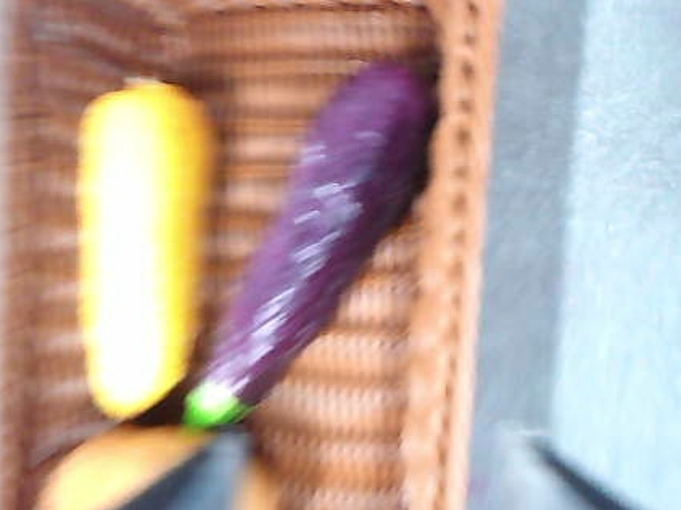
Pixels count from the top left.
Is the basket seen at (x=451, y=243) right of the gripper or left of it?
right
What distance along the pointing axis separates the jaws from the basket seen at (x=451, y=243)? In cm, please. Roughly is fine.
11cm
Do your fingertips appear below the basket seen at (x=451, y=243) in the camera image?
yes
